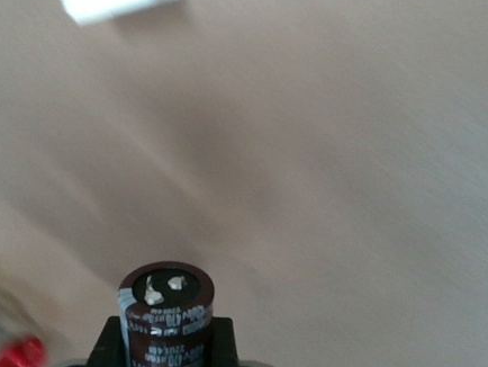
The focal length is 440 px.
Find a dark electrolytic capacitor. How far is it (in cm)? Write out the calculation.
Location: (163, 297)
Edge pixels: (125, 342), (208, 342)
Apparent size = 208 − 125 = 83 px
Actual size ≈ 2.5 cm
Depth = focal length × actual size ÷ apparent size = 440 × 2.5 ÷ 83 = 13.3 cm
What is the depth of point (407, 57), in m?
0.130
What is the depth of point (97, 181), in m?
0.168
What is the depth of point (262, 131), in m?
0.148
